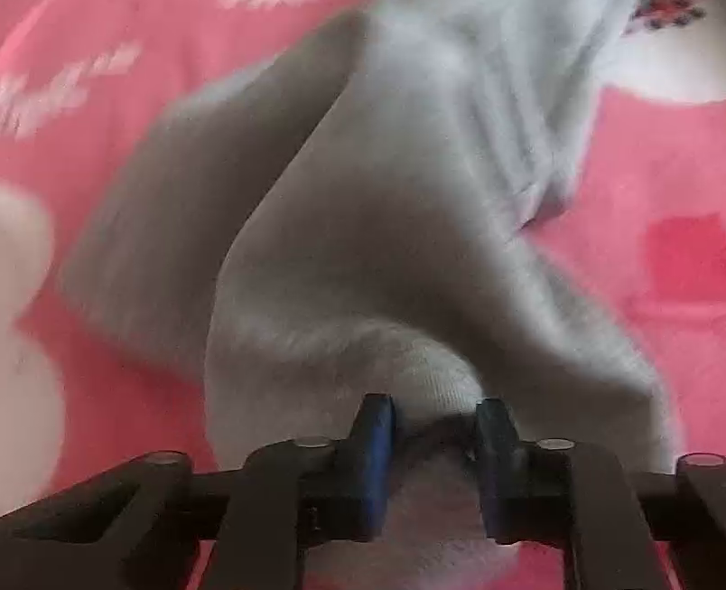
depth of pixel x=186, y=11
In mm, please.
Around 411 mm.
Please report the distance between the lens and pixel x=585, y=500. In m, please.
Around 0.085 m.
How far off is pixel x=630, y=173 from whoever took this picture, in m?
Around 0.271 m.
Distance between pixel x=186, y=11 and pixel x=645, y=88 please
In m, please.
Around 0.292 m.
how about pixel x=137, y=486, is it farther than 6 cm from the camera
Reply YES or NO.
YES.
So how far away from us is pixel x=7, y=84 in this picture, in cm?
Around 39.7 cm.
